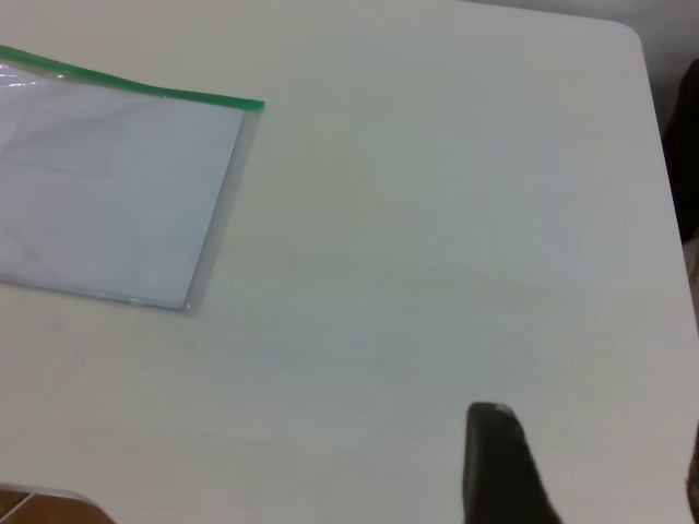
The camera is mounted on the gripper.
[request] Using depth, how far is point (30, 234) from the bag near (110, 209) (millimeters)? Reply in plain English.
[reply] That's roughly 65 mm.
[request] Between point (216, 483) and point (27, 242), what's closest to the camera? Reply in plain English.
[reply] The nearer one is point (216, 483).
[request] Distance of point (111, 254) from the lens (millimeters)? Reply in plain English.
[reply] I'd estimate 537 mm.
[request] Calculate the distance from point (27, 242) to point (628, 368). Use millimeters. Reply in plain English.
[reply] Roughly 482 mm.
[request] Can you tell how far the bag near (110, 209) is from the camera (millimeters)? Reply in plain English.
[reply] 559 mm or so.
